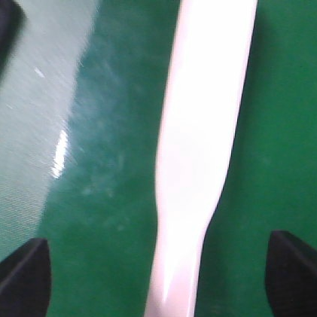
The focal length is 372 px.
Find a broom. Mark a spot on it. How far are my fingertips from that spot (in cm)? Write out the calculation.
Where the fingertips would meet: pixel (156, 261), depth ≈ 12.0 cm
Broom: pixel (205, 113), depth ≈ 19.6 cm
Ahead = object depth − fingertip depth = 19.6 − 12.0 = 7.6 cm
Right of the fingertips ≈ 2.6 cm
Down from the fingertips ≈ -5.9 cm
Total distance = √(ahead² + right² + down²) = √(7.6² + 2.6² + (-5.9)²) = 10.0 cm
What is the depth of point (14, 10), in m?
0.247
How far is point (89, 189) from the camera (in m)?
0.250
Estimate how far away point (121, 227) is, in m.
0.250
